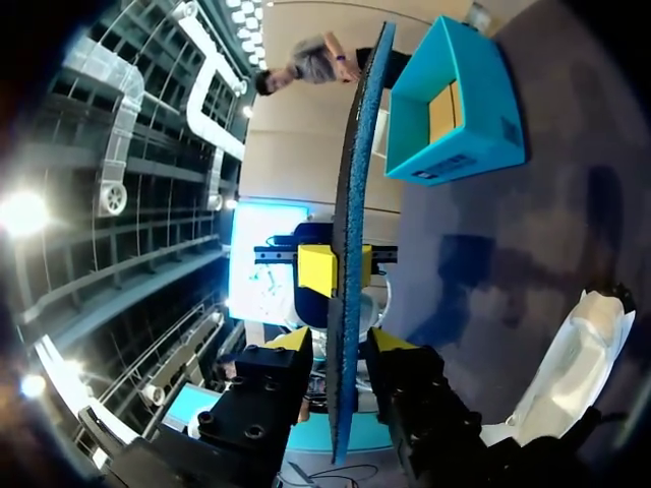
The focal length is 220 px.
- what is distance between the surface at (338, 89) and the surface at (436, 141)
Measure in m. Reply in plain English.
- The surface at (338, 89) and the surface at (436, 141) sit about 1.93 metres from each other.
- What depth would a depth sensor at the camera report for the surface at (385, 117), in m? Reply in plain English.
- In camera coordinates, the surface at (385, 117) has a depth of 1.50 metres.
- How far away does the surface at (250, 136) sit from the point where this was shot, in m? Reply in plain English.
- The surface at (250, 136) appears at a camera distance of 1.68 metres.
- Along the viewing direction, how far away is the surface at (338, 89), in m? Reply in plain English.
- The camera is separated from the surface at (338, 89) by 1.64 metres.
